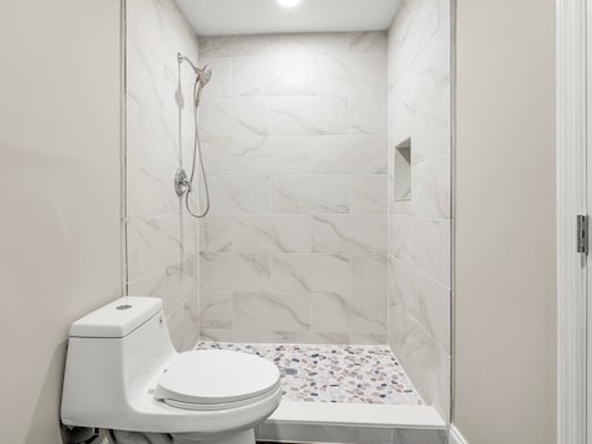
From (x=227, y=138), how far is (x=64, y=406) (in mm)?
1988

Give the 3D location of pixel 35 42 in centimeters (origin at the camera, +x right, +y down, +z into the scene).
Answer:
(-78, -54, 117)

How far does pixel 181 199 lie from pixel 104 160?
0.91 m

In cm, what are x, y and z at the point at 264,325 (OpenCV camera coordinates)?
(-24, 76, 283)

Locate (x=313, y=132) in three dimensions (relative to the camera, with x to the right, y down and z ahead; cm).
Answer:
(12, -64, 278)

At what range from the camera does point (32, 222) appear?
3.76 ft

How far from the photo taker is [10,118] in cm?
106

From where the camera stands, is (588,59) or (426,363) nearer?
(588,59)

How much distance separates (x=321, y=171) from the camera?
278 cm

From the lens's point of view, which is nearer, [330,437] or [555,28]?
[555,28]

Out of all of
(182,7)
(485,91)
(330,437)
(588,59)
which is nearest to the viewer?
(588,59)

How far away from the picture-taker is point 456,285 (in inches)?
65.1

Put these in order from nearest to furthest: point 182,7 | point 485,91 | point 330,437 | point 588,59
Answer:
1. point 588,59
2. point 485,91
3. point 330,437
4. point 182,7

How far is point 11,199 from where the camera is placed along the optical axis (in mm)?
1064

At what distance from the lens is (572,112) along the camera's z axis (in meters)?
0.95

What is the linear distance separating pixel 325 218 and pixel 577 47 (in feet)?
6.38

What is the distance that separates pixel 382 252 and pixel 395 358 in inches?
28.4

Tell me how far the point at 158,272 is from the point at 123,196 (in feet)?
1.69

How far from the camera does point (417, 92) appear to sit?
6.87ft

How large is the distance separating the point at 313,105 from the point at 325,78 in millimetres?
208

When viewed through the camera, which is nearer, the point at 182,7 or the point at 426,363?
the point at 426,363

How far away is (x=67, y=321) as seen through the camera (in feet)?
4.24

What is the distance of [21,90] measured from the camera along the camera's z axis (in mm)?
1102
